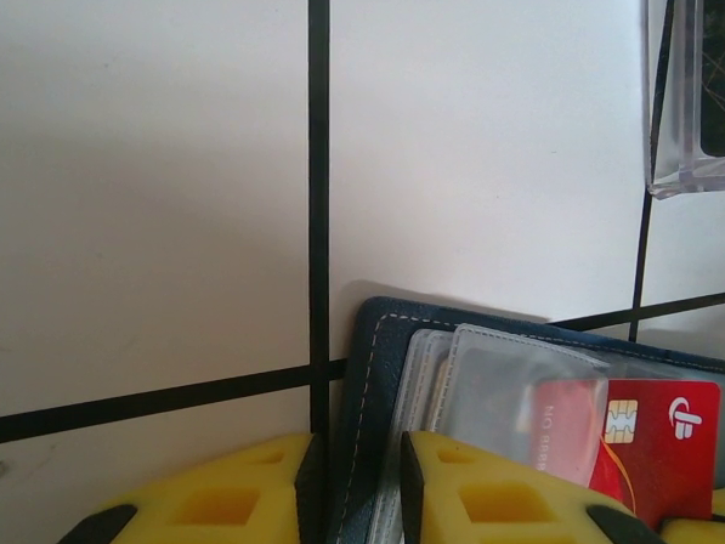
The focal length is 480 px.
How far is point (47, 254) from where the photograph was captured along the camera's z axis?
0.216ft

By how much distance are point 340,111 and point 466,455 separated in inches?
2.46

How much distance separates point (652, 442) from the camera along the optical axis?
119 millimetres

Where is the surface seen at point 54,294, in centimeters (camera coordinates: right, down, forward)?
(-4.4, 0.3, 6.7)

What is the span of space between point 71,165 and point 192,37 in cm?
2.6

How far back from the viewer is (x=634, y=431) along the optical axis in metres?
0.12

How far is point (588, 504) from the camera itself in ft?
0.21

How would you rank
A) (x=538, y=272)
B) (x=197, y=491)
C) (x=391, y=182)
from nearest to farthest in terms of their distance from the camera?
(x=197, y=491), (x=391, y=182), (x=538, y=272)

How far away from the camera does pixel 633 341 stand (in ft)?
0.46

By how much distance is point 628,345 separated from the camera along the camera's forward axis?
125mm

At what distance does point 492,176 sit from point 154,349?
0.07 meters

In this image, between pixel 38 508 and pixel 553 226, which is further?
pixel 553 226

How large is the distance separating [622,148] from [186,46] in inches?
4.24

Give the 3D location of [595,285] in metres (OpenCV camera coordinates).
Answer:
(0.062, 0.004, 0.127)

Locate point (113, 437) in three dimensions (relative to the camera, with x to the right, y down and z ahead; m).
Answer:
(-0.039, 0.026, 0.073)

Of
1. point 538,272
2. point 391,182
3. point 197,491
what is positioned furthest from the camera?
point 538,272

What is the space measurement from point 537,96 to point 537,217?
0.089 ft

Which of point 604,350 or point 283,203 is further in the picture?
point 604,350

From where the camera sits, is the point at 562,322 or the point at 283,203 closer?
the point at 283,203

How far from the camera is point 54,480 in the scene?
0.07 m

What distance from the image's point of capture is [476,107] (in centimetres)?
9.9

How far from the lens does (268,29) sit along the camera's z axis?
7.6 cm

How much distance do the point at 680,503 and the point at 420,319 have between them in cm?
9.2
